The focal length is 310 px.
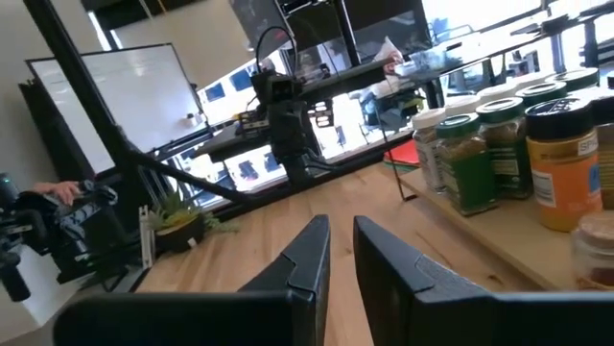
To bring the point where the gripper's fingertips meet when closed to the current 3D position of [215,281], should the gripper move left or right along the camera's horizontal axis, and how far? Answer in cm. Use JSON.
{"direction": "left", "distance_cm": 17.2}

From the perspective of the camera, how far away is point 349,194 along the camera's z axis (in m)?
0.65

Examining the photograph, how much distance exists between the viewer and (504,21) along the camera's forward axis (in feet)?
8.82

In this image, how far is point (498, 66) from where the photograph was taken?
309.8 cm

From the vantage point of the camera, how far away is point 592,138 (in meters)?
0.26

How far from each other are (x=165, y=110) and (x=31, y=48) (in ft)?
3.10

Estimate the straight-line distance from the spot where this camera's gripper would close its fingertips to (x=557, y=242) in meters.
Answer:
0.27

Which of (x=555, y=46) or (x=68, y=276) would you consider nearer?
(x=68, y=276)

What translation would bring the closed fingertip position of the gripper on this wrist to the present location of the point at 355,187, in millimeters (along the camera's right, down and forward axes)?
(81, 9, 566)

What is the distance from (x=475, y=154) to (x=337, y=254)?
0.23 metres

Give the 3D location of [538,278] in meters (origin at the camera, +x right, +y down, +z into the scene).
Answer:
(0.186, 0.085, 0.255)

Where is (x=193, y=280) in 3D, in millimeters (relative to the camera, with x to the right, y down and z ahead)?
(-209, 183, 544)

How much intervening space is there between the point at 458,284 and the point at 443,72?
285.5cm

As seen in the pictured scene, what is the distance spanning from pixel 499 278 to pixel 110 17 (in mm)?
3599

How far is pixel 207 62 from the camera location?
303.9 cm

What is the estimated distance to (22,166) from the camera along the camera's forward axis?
6.642 ft

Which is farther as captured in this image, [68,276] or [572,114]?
[68,276]

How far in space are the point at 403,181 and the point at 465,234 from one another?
15.3cm

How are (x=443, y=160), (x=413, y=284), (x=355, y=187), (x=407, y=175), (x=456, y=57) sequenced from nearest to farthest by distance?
(x=413, y=284) → (x=443, y=160) → (x=407, y=175) → (x=355, y=187) → (x=456, y=57)

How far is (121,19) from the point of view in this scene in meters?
2.85

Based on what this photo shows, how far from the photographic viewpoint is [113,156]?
679mm

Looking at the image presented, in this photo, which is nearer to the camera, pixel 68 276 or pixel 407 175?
pixel 407 175

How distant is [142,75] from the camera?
2.54 meters

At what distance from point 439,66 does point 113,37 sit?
2.95m

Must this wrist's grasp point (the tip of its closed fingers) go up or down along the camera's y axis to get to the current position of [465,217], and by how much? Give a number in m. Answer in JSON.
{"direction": "down", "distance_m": 0.031}

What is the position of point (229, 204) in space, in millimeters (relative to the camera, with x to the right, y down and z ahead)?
(-210, 73, 787)

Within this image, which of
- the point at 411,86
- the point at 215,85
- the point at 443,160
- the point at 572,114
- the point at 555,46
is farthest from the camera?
the point at 555,46
